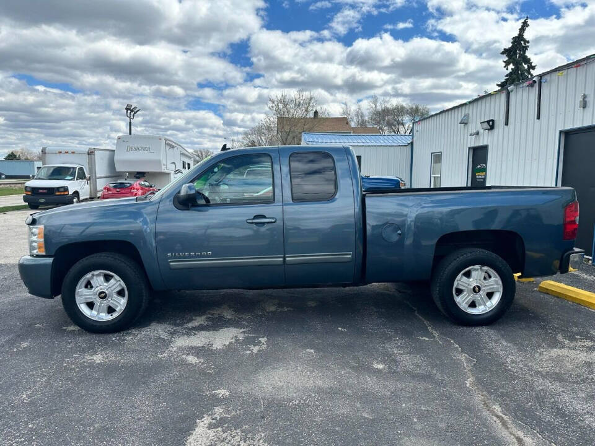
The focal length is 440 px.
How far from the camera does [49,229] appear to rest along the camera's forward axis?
426 cm

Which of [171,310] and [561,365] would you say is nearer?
[561,365]

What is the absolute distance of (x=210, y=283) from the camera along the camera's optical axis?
14.4 ft

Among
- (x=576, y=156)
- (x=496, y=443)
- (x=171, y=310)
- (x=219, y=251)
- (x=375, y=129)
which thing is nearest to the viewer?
(x=496, y=443)

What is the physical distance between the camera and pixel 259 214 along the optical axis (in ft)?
14.1

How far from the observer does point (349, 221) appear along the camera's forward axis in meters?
4.33

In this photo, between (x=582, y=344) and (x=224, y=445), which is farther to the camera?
(x=582, y=344)

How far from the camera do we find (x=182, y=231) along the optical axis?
4250mm

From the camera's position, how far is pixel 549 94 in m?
8.38

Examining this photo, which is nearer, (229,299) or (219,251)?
(219,251)

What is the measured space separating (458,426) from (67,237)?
3.78 meters

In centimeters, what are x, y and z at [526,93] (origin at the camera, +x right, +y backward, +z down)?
(479, -912, -271)

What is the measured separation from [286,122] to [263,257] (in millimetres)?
35727

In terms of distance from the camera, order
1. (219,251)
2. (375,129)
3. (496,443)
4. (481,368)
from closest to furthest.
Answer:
1. (496,443)
2. (481,368)
3. (219,251)
4. (375,129)

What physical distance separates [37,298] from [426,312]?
4.97 m

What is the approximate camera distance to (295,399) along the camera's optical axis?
3.15 m

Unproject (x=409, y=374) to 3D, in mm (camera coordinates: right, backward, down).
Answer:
(905, -3521, 1225)

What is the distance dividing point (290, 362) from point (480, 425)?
5.08ft

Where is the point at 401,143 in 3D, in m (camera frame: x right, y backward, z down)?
(4.84, -20.20, -3.69)

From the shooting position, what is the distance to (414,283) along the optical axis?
5.92 m

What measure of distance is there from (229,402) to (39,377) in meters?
1.64

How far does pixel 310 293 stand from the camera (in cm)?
585

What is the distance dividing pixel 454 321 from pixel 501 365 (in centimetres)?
91
